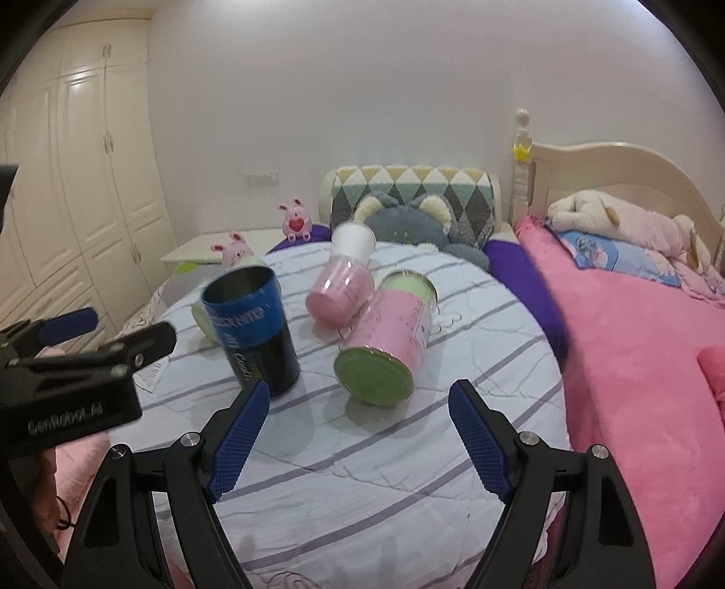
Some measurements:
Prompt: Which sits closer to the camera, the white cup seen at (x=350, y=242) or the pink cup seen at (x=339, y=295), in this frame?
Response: Pretty sure it's the pink cup.

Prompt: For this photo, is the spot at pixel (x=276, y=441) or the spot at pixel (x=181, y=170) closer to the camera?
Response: The spot at pixel (x=276, y=441) is closest.

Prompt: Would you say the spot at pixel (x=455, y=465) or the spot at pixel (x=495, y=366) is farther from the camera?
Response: The spot at pixel (x=495, y=366) is the farther one.

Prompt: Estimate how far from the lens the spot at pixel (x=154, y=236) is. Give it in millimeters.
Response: Around 1582 mm.

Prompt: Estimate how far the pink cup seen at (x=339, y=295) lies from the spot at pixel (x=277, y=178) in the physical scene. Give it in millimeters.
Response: Around 1281 mm.

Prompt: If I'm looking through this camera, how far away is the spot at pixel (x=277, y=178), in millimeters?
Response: That's 1313 mm.

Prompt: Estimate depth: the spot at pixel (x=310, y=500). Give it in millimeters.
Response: Somewhere near 160 mm.

